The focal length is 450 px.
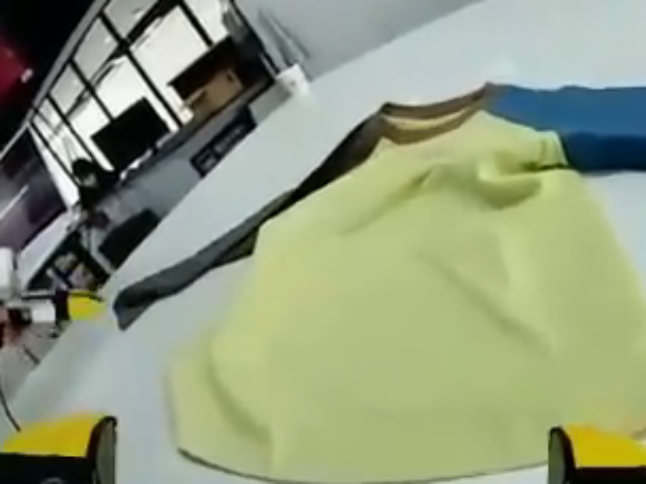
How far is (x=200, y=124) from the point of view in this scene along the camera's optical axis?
264.5 centimetres

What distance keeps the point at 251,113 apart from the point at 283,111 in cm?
159.7

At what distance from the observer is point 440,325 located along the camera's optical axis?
24.6 cm

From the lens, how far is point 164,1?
368.3 centimetres

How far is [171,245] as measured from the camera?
753mm

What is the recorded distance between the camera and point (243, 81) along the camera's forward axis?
9.289 feet

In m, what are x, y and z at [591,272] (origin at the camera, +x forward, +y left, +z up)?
(0.206, -0.141, -0.017)

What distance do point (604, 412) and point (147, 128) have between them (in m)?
3.36

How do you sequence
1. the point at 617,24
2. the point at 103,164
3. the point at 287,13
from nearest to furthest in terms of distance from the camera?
the point at 617,24, the point at 287,13, the point at 103,164

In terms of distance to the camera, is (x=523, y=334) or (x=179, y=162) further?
(x=179, y=162)

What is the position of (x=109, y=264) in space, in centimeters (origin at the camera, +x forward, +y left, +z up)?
(293.6, 151.5, -17.0)

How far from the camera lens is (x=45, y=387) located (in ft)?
1.86

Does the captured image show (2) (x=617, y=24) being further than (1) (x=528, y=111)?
Yes

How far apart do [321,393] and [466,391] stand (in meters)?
0.09

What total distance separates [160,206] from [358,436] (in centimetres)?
273.9

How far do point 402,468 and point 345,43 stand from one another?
2971 mm

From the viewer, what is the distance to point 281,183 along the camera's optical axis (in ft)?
2.13

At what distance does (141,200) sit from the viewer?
2762 millimetres

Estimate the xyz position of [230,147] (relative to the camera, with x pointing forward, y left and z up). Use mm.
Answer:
(2600, 551, 562)

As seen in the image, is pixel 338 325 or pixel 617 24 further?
pixel 617 24

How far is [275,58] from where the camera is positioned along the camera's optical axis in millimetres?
2656

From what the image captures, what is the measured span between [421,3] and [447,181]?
8.719ft

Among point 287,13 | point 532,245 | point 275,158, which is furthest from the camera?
point 287,13
